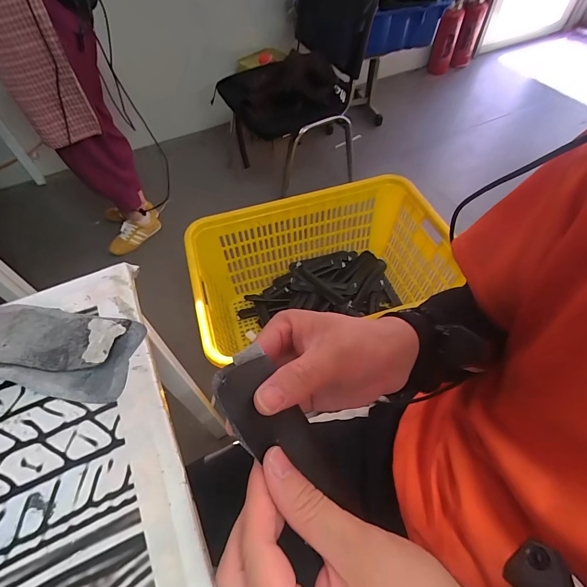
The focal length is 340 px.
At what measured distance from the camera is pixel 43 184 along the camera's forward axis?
6.943 feet

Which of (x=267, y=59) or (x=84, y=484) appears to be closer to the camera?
(x=84, y=484)

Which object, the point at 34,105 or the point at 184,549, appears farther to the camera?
the point at 34,105

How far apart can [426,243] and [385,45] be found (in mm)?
1506

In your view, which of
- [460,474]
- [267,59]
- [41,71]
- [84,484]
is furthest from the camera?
[267,59]

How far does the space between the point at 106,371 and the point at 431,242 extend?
1.03 m

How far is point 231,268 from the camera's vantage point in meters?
1.24

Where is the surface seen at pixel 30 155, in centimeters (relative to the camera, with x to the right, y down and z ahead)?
(-152.8, -80.6, 197.3)

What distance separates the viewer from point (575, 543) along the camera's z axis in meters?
0.25

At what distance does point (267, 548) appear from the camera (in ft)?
0.52

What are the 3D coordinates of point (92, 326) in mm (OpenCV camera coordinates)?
(-234, 38, 395)

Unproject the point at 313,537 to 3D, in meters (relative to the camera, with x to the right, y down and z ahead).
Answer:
(0.010, 0.117, 0.163)

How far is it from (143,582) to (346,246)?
124.0cm

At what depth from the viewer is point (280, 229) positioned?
118.2 cm

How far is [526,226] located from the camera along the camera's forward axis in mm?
305

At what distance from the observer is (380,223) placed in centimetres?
130.0

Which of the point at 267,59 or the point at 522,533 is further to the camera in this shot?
the point at 267,59

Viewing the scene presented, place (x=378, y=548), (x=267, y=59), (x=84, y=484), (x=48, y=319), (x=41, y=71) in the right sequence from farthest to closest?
(x=267, y=59) → (x=41, y=71) → (x=48, y=319) → (x=84, y=484) → (x=378, y=548)

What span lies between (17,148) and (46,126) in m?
1.17

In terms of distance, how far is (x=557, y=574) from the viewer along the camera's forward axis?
0.20 metres

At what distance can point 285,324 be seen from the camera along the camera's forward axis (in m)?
0.24

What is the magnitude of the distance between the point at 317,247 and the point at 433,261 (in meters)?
0.42

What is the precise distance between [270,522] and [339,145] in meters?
2.28
